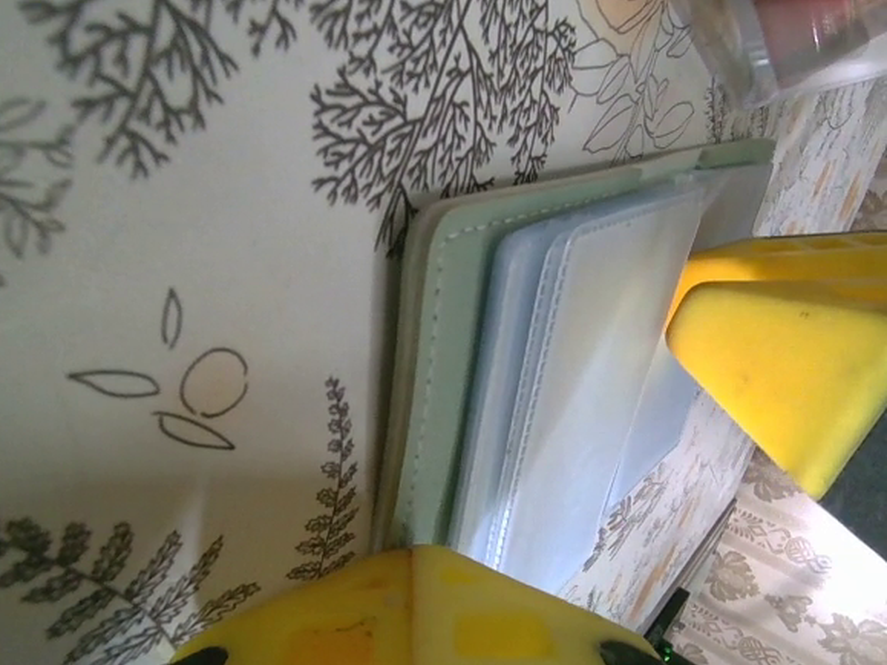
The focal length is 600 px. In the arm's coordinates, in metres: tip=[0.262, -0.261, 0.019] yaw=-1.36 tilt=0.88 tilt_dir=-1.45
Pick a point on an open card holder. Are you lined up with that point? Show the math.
Open card holder: at (435, 376)
Spot straight below the gripper: (390, 563)
Offset right in the image ≈ 0.005 m
Offset up in the image ≈ 0.036 m
Image right, in the arm's axes = (cos(yaw), sin(yaw)) = (cos(-1.36), sin(-1.36)) = (0.209, -0.978)
Image up, in the arm's axes = (-sin(yaw), cos(yaw)) = (0.978, 0.209)
Move = offset right × image right + offset up × image up = 0.005 × (0.209, -0.978) + 0.036 × (0.978, 0.209) = (0.036, 0.003) m
Goal = tip + move = (0.262, -0.261) + (0.036, 0.003) = (0.298, -0.258) m
Length of the move = √(0.036² + 0.003²) = 0.036 m
Lined up (within 0.02 m)? 0.036 ≥ 0.02, so no
